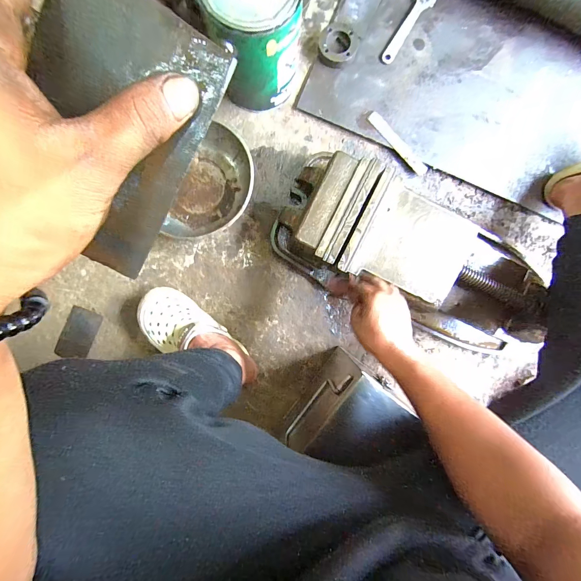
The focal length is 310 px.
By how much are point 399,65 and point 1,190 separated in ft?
2.701

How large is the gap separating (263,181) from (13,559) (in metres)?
0.651

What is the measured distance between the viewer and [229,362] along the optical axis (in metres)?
0.479

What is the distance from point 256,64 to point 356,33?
0.299 meters

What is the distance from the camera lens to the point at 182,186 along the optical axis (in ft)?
2.190

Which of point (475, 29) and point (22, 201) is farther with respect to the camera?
point (475, 29)

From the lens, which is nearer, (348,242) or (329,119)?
(348,242)

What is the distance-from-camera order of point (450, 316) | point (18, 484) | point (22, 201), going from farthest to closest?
point (450, 316)
point (18, 484)
point (22, 201)

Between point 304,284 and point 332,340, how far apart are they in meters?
0.139

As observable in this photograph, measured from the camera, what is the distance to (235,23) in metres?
0.465

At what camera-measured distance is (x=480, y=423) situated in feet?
0.966

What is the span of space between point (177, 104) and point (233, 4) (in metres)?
0.504

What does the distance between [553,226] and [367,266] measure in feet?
1.661

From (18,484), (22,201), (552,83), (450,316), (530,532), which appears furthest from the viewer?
(552,83)

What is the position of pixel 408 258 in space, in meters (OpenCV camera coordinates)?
(0.213, -0.058, 0.550)

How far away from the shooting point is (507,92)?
709 millimetres

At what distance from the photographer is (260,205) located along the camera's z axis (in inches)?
26.88

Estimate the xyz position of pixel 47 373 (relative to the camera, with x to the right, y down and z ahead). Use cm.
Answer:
(-18.4, 6.2, 23.0)

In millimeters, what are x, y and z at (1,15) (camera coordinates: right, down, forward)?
(-90, -86, 95)

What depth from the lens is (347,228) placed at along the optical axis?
537 millimetres

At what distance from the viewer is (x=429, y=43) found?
2.266ft

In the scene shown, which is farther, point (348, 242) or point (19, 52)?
point (348, 242)

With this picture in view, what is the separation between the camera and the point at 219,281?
2.206 feet
